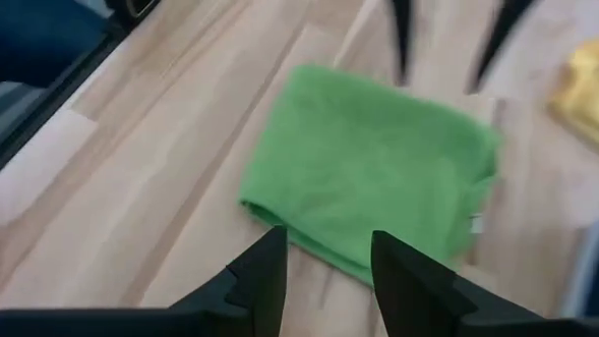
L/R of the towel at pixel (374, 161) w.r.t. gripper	Right
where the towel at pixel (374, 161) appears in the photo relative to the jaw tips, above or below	Above
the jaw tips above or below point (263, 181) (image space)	Below
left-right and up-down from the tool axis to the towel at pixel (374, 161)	5.5 centimetres right, then 2.7 centimetres down
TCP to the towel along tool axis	18.3 centimetres
